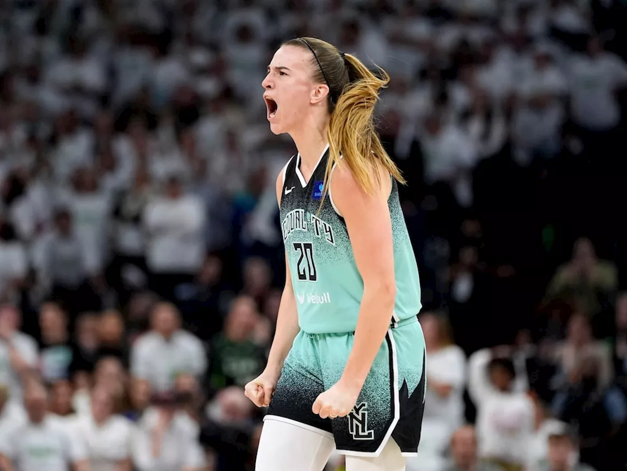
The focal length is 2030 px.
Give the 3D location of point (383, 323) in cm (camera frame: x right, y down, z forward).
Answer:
(25, 31, 720)

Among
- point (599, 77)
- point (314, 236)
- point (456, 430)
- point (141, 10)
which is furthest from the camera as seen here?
point (141, 10)

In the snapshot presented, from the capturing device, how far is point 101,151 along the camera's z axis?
2663cm

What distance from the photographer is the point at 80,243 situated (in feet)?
80.3

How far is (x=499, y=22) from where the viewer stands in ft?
96.9

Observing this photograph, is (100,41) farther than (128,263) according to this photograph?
Yes

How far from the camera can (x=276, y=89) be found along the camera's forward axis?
775 centimetres

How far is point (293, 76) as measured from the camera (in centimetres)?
770

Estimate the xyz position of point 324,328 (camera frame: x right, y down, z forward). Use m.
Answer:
(0.04, 0.35, 7.66)

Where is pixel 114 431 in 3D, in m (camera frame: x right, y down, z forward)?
(-1.86, 1.83, 18.99)

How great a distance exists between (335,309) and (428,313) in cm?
1269

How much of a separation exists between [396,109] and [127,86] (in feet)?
16.1

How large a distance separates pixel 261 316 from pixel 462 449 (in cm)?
394

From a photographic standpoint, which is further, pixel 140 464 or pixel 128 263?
pixel 128 263

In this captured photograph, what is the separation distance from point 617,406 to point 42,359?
627cm

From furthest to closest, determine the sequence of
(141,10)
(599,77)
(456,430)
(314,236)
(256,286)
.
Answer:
1. (141,10)
2. (599,77)
3. (256,286)
4. (456,430)
5. (314,236)

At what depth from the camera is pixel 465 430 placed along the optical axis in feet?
58.7

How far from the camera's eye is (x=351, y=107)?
769 centimetres

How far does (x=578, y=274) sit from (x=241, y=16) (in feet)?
32.0

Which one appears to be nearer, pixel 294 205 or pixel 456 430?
pixel 294 205

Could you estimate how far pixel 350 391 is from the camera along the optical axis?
280 inches

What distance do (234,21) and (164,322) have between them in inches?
405

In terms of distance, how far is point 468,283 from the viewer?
22123 millimetres
